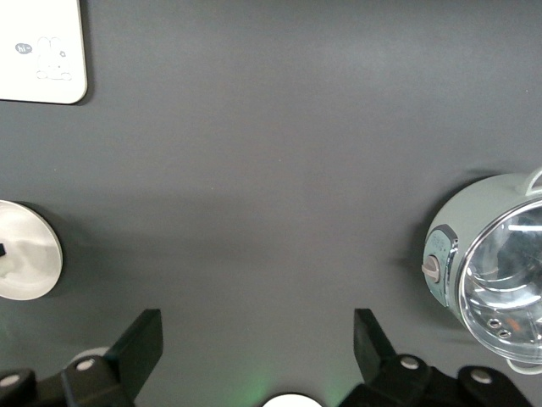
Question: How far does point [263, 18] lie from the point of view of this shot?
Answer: approx. 48.1 centimetres

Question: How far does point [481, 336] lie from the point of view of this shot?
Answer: approx. 43.6 centimetres

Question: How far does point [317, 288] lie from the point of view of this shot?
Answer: approx. 59.7 centimetres

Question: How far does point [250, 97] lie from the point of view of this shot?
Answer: approx. 51.3 centimetres

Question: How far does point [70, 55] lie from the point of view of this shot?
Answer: approx. 51.1 centimetres

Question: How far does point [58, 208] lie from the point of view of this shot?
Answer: approx. 59.0 centimetres

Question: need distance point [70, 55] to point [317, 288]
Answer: approx. 56.3 centimetres

